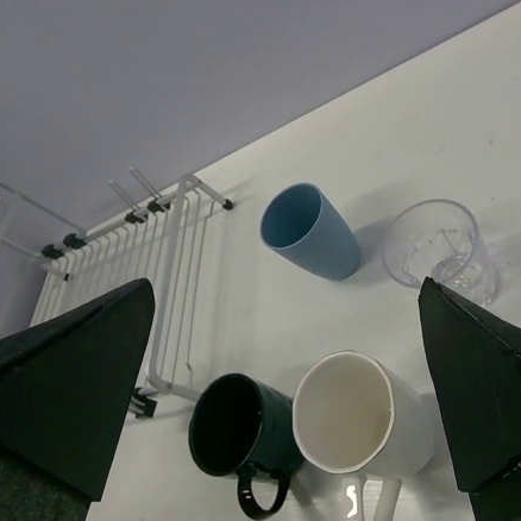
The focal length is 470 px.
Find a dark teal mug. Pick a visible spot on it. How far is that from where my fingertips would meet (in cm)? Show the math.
Where the fingertips would meet: at (283, 291), depth ≈ 14.9 cm
Dark teal mug: at (239, 431), depth ≈ 46.8 cm
Forward = object depth - fingertip depth = 46.8 - 14.9 = 31.9 cm
Right of the fingertips ≈ -5.6 cm
Down from the fingertips ≈ 18.0 cm
Distance = √(forward² + right² + down²) = √(31.9² + (-5.6)² + 18.0²) = 37.1 cm
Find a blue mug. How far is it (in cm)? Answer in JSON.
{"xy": [319, 242], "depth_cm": 46.1}
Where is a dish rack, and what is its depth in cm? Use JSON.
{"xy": [155, 240], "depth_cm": 79.8}
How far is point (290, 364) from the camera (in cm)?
51.4
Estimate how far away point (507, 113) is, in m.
0.515
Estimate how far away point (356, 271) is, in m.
0.525
